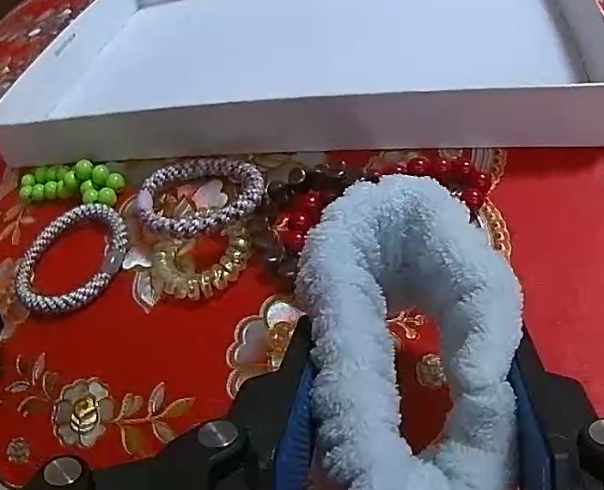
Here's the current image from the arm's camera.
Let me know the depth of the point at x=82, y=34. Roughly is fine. Around 35cm.
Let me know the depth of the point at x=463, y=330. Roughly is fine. Around 10cm.
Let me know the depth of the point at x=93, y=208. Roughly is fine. Around 23cm.
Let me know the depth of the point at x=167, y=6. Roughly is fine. Around 40cm.
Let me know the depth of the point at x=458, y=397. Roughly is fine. Around 9cm.
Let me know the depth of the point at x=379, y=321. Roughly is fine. Around 10cm.
